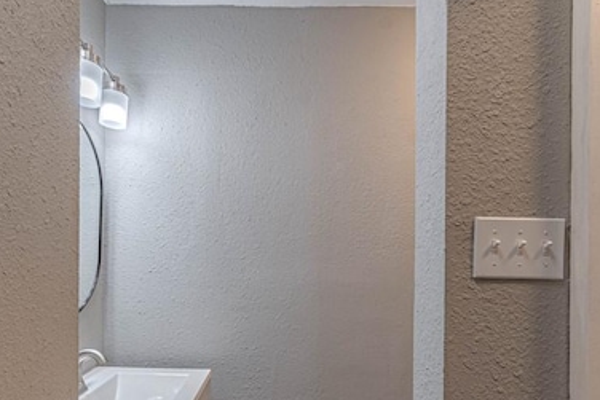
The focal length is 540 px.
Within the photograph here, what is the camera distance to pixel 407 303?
8.00 ft

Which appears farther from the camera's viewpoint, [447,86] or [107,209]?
[107,209]

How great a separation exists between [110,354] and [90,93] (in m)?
1.13

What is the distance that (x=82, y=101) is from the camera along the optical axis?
6.78 ft

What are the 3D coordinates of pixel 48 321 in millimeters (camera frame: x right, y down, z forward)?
(-507, 244, 1041)

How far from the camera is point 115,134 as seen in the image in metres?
2.44

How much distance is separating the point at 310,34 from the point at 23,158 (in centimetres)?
181

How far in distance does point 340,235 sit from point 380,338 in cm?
51

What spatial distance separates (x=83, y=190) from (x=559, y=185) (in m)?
1.80

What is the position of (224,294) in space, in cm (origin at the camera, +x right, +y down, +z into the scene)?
(-34, 43, 239)

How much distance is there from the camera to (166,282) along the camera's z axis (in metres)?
2.38

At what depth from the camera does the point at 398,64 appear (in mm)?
2543

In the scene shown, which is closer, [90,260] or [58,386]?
[58,386]

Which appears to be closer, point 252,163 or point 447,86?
point 447,86

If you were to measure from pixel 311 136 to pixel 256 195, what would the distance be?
0.37 m

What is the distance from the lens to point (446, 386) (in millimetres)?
967

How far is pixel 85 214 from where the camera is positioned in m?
2.19

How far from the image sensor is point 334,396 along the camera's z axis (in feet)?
7.79

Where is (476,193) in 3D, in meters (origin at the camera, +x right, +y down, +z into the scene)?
(0.32, -0.01, 1.01)

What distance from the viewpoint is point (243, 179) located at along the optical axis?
8.02 ft

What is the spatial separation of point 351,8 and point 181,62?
812 millimetres
